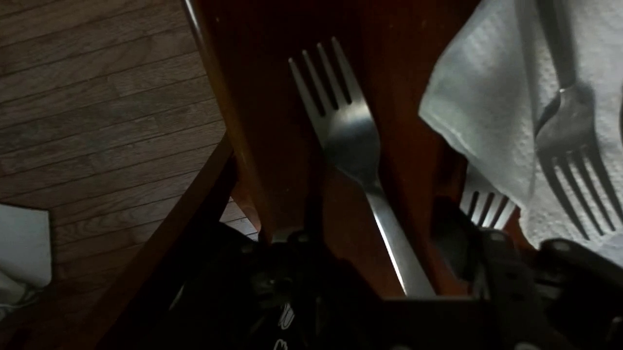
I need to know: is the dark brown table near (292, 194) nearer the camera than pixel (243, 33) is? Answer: Nope.
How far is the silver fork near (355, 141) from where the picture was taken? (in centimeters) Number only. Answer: 16.0
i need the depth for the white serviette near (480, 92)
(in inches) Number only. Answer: 5.8
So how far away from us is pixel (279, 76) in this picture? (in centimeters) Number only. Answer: 15.2
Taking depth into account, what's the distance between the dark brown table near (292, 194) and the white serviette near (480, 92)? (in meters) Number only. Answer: 0.094
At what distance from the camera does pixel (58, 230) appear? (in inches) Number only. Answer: 41.4
